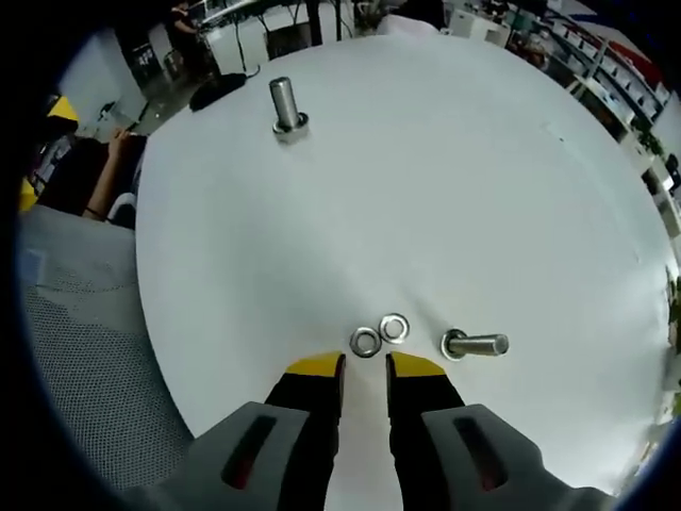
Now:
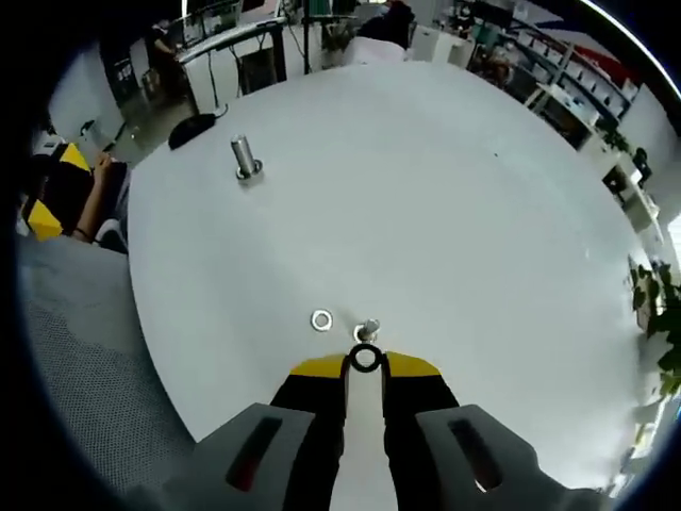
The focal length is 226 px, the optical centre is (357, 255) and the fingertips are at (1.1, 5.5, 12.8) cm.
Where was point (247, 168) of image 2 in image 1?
[288, 120]
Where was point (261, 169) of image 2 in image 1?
[305, 123]
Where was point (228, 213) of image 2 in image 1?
[260, 175]
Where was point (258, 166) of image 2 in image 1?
[302, 119]
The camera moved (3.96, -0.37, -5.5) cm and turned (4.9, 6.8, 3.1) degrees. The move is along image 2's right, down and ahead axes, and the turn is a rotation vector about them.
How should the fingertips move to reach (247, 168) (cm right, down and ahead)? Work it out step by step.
Same point in image 1: (288, 120)
Lens distortion: too large to triangulate
Estimated depth ≈ 23.5 cm
Right of the camera ≈ -13.2 cm
Down from the camera ≈ -10.5 cm
Offset = (right, down, depth) − fingertips = (-13.2, -10.5, 23.5) − (1.1, 5.5, 12.8) = (-14.3, -16.0, 10.7) cm
Between the fingers? no
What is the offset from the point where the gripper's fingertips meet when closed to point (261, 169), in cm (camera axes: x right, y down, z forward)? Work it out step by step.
Same point in image 1: (305, 123)
Lens distortion: too large to triangulate
Estimated depth ≈ 24.6 cm
Right of the camera ≈ -11.8 cm
Down from the camera ≈ -10.6 cm
Offset = (right, down, depth) − fingertips = (-11.8, -10.6, 24.6) − (1.1, 5.5, 12.8) = (-12.9, -16.1, 11.8) cm
Between the fingers? no
